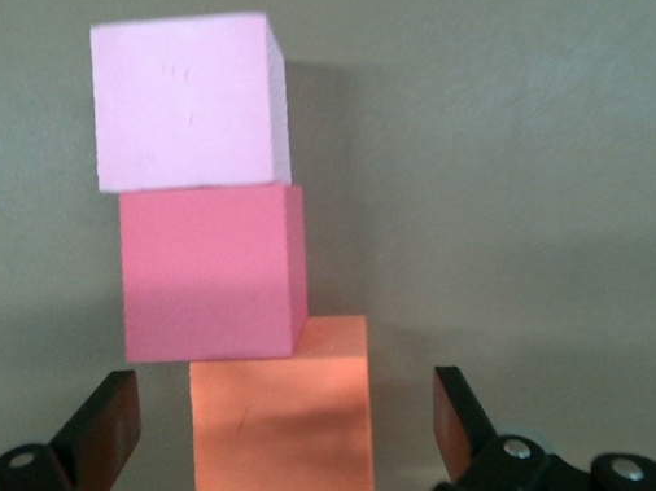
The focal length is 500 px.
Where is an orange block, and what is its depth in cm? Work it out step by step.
Location: (281, 424)
Endpoints: (193, 416), (369, 407)
Size in pixels = √((369 - 193)² + (416 - 407)²) = 176 px
Physical size ≈ 6.1 cm
Distance = focal length × physical size / size in pixels = 500 × 6.1 / 176 = 17.3 cm
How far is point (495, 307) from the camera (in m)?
0.225
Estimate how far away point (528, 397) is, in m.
0.224
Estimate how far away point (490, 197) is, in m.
0.225
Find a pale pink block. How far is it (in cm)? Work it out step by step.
Location: (189, 90)
Endpoints: (186, 19), (195, 186)
Size in pixels = √((195 - 186)² + (186 - 19)²) = 167 px
Physical size ≈ 5.8 cm
Distance = focal length × physical size / size in pixels = 500 × 5.8 / 167 = 17.4 cm
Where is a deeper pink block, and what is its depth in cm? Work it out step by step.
Location: (211, 255)
Endpoints: (211, 190), (217, 359)
Size in pixels = √((217 - 211)² + (359 - 190)²) = 169 px
Physical size ≈ 5.9 cm
Distance = focal length × physical size / size in pixels = 500 × 5.9 / 169 = 17.5 cm
